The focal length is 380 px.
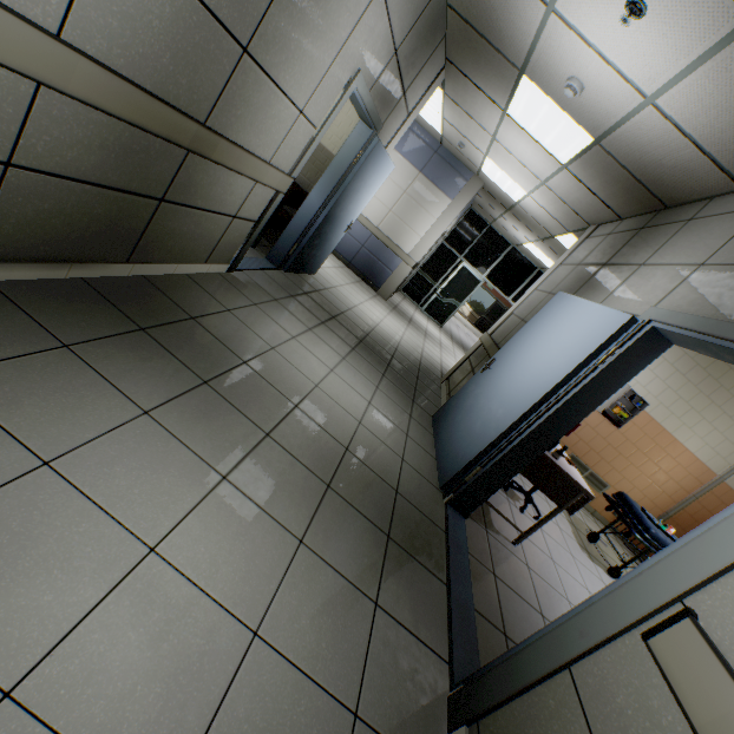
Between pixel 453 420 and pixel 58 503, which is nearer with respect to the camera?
pixel 58 503

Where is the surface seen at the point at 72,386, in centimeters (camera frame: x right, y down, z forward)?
(-132, 9, 171)

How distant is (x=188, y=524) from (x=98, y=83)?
1876 millimetres

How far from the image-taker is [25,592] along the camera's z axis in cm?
111

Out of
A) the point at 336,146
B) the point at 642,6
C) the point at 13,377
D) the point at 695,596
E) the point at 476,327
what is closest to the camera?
the point at 695,596

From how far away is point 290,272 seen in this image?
5301mm

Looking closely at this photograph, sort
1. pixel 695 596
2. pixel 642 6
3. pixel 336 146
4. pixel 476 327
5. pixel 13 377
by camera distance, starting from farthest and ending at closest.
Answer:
pixel 476 327
pixel 336 146
pixel 642 6
pixel 13 377
pixel 695 596

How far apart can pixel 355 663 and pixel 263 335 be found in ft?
8.16

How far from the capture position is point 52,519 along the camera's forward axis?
1283mm

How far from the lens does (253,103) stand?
2485 mm

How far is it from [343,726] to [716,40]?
12.4 feet

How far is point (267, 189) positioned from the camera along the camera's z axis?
342 centimetres

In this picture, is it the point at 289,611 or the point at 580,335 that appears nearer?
the point at 289,611

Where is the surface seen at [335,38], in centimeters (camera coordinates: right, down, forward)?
(-22, -235, 270)

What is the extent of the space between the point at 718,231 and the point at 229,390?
12.0 ft

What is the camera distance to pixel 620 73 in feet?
9.16

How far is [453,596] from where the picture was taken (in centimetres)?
233

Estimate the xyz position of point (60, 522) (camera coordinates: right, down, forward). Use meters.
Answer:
(-1.04, 0.53, 1.29)

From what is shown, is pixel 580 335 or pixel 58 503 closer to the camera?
pixel 58 503

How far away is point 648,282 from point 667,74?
141 centimetres

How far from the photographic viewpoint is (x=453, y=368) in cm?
642

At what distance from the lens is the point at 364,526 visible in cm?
231

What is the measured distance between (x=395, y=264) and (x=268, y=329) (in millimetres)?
5919
